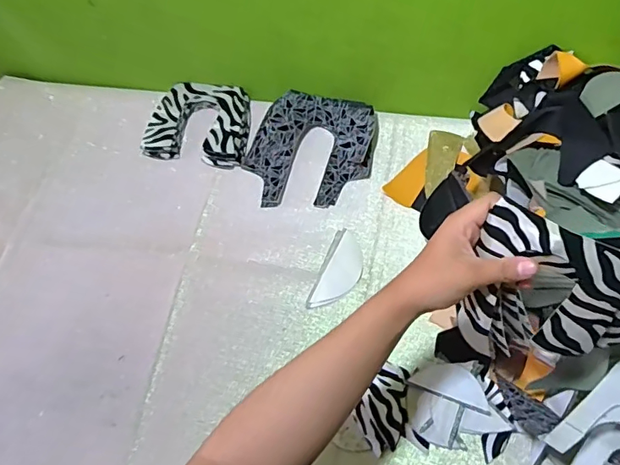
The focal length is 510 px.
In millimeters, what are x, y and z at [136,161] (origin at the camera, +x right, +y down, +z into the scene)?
(-258, -108, 855)

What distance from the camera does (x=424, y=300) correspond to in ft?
1.311

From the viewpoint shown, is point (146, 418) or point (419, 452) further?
point (146, 418)

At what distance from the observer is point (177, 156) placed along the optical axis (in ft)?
2.781

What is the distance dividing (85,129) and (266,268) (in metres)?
0.405

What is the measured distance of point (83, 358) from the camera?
742 mm

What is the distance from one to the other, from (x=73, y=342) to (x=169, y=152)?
0.999 feet

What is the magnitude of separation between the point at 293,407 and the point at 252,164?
0.478 m

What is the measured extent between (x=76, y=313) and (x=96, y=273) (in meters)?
0.059

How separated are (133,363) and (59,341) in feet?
0.365

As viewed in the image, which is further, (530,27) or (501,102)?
(501,102)

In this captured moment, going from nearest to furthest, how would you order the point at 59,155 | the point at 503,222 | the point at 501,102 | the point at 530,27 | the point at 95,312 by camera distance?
the point at 503,222, the point at 530,27, the point at 501,102, the point at 95,312, the point at 59,155

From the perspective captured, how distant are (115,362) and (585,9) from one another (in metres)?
0.730

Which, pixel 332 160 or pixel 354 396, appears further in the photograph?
pixel 332 160

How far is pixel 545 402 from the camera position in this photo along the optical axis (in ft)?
1.808

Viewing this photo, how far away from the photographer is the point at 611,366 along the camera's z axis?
0.469m

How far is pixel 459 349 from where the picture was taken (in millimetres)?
613

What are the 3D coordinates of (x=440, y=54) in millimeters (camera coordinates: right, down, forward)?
(177, -240, 672)

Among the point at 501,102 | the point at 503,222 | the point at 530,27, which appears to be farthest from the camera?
the point at 501,102

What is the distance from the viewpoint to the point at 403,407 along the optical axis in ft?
1.983

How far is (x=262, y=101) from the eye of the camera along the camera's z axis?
887 millimetres

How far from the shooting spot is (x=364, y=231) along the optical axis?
725mm

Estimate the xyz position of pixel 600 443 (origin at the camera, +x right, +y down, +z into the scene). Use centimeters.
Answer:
(29.2, 21.4, 46.7)
